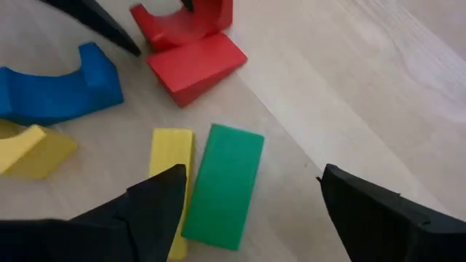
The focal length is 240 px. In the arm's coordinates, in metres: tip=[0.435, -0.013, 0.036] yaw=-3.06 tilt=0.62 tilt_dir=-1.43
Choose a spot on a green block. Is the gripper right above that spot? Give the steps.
Green block: pixel (221, 185)
Spot straight below the gripper: (256, 174)
Offset right in the picture ~ -0.018 m
Offset up in the picture ~ -0.006 m
Picture right, in the arm's axes = (cos(yaw), sin(yaw)) = (cos(-3.06), sin(-3.06)) = (-0.997, -0.082)
Picture up, in the arm's axes = (-sin(yaw), cos(yaw)) = (0.082, -0.997)
Move = offset right * picture right + offset up * picture up = -0.018 * (-0.997, -0.082) + (-0.006) * (0.082, -0.997) = (0.017, 0.007) m
Target = tip + move = (0.435, -0.013) + (0.017, 0.007) = (0.452, -0.006) m
Length of the move = sqrt(0.017**2 + 0.007**2) = 0.018 m
Lined up (within 0.02 m)? 0.018 < 0.02, so yes
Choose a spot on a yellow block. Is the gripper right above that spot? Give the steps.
Yellow block: pixel (171, 151)
Spot straight below the gripper: (256, 174)
Offset right in the picture ~ -0.049 m
Offset up in the picture ~ 0.015 m
Picture right, in the arm's axes = (cos(yaw), sin(yaw)) = (cos(-3.06), sin(-3.06)) = (-0.997, -0.082)
Picture up, in the arm's axes = (-sin(yaw), cos(yaw)) = (0.082, -0.997)
Move = offset right * picture right + offset up * picture up = -0.049 * (-0.997, -0.082) + 0.015 * (0.082, -0.997) = (0.050, -0.011) m
Target = tip + move = (0.435, -0.013) + (0.050, -0.011) = (0.485, -0.024) m
Length of the move = sqrt(0.050**2 + (-0.011)**2) = 0.051 m
Lined up (within 0.02 m)? 0.051 >= 0.02, so no
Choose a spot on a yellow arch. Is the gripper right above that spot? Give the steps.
Yellow arch: pixel (30, 152)
Spot straight below the gripper: (256, 174)
Offset right in the picture ~ -0.119 m
Offset up in the picture ~ 0.012 m
Picture right, in the arm's axes = (cos(yaw), sin(yaw)) = (cos(-3.06), sin(-3.06)) = (-0.997, -0.082)
Picture up, in the arm's axes = (-sin(yaw), cos(yaw)) = (0.082, -0.997)
Move = offset right * picture right + offset up * picture up = -0.119 * (-0.997, -0.082) + 0.012 * (0.082, -0.997) = (0.120, -0.002) m
Target = tip + move = (0.435, -0.013) + (0.120, -0.002) = (0.555, -0.015) m
Length of the move = sqrt(0.120**2 + (-0.002)**2) = 0.120 m
Lined up (within 0.02 m)? 0.120 >= 0.02, so no
